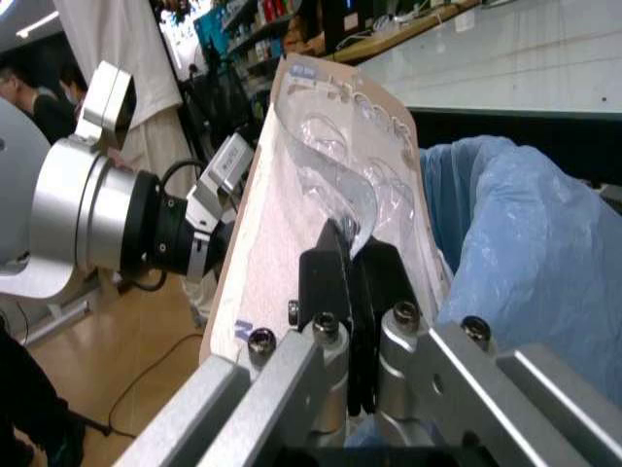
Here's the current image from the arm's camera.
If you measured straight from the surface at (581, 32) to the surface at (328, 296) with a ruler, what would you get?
~43.3 centimeters
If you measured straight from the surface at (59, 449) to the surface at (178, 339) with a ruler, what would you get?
~54.9 centimeters
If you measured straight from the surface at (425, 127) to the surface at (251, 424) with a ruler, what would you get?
~35.8 centimeters
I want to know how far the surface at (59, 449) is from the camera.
~122.3 centimeters
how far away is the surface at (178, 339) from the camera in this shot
~160.7 centimeters
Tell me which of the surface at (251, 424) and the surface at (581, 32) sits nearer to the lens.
the surface at (251, 424)
